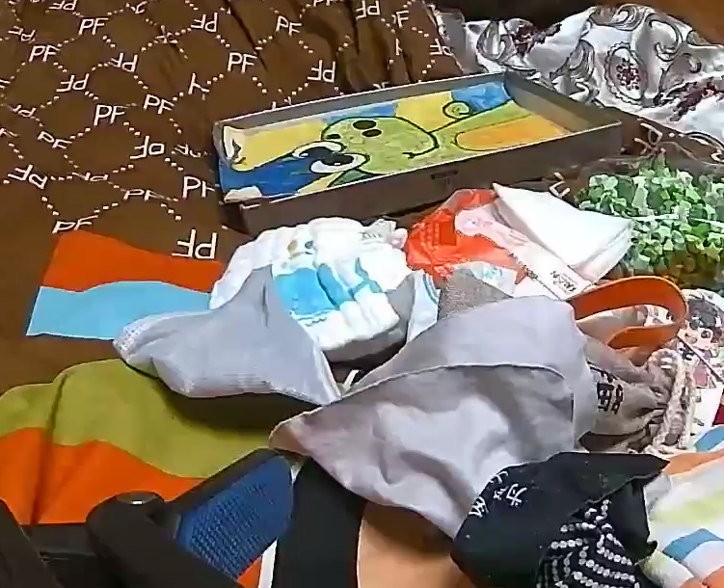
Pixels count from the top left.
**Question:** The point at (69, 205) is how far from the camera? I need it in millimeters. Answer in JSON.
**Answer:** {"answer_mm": 540}

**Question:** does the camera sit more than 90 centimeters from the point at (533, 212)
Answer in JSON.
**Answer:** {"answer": false}

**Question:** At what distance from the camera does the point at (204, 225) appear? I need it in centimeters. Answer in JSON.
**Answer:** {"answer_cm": 57.4}

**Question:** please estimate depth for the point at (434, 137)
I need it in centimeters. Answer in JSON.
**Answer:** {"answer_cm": 75.6}

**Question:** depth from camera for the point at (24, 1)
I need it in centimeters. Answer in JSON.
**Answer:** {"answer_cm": 79.9}

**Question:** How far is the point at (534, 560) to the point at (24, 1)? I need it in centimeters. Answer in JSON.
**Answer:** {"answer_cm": 88.9}

